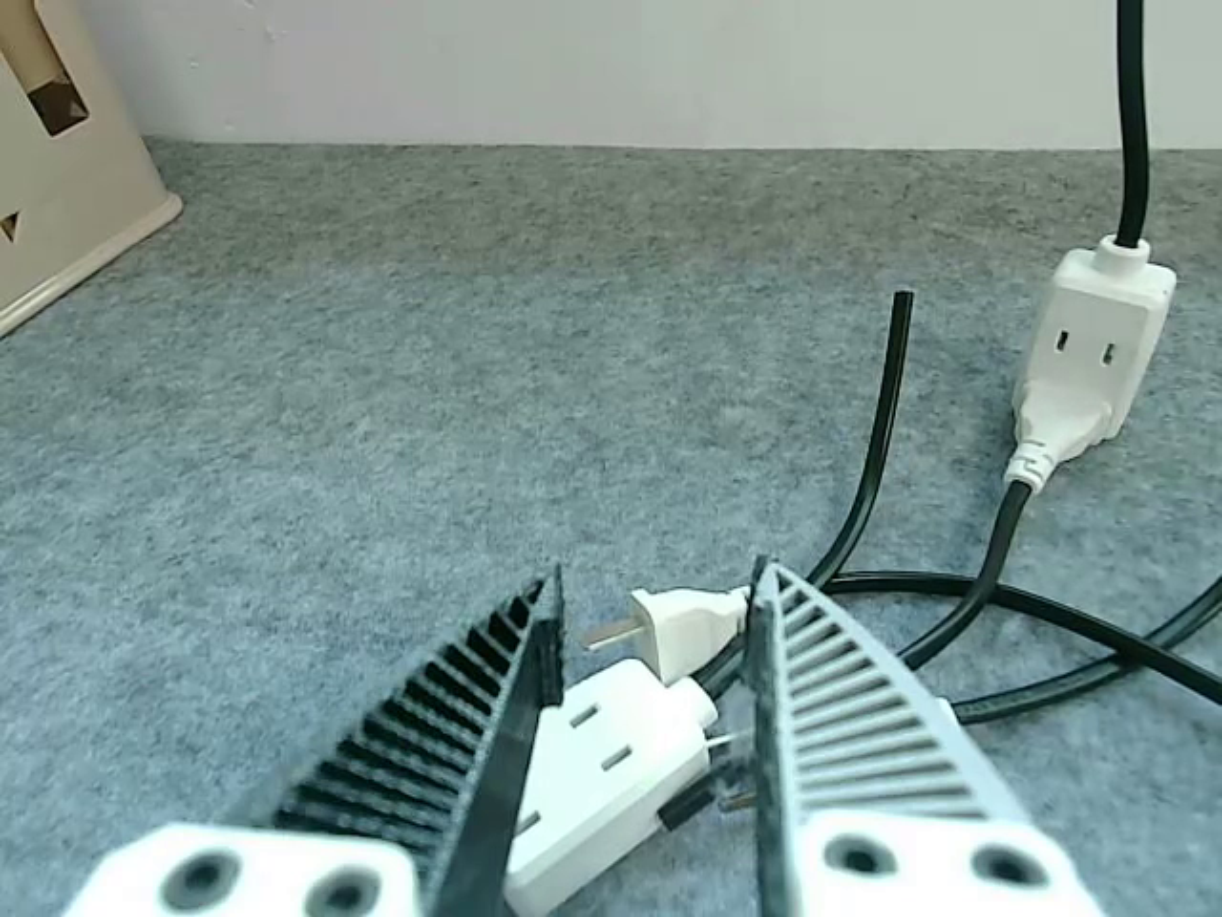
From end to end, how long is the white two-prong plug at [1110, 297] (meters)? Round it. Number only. 0.06
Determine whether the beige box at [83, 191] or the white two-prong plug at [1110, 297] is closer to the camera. white two-prong plug
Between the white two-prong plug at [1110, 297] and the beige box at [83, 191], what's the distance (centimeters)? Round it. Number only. 39
